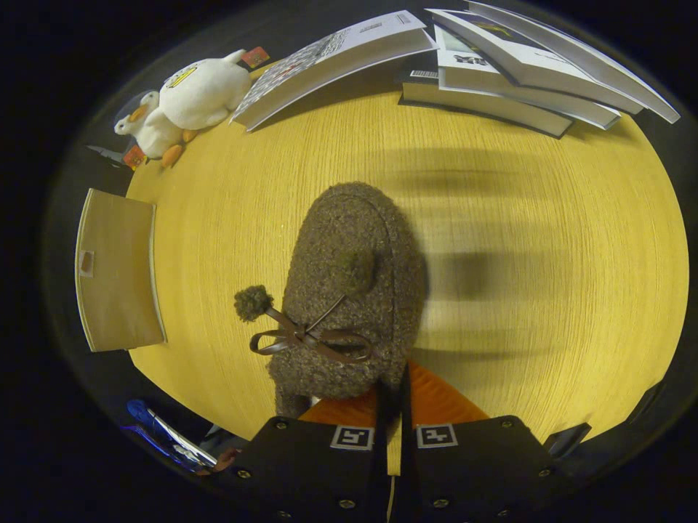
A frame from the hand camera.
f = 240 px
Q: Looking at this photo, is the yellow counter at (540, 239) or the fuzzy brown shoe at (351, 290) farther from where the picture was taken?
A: The yellow counter.
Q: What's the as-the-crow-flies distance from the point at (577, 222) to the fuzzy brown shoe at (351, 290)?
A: 19.6 centimeters.
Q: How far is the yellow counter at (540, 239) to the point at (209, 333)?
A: 37.6 centimeters.
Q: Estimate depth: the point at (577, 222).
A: 12.9 centimeters.
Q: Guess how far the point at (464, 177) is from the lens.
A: 16.6 centimeters.
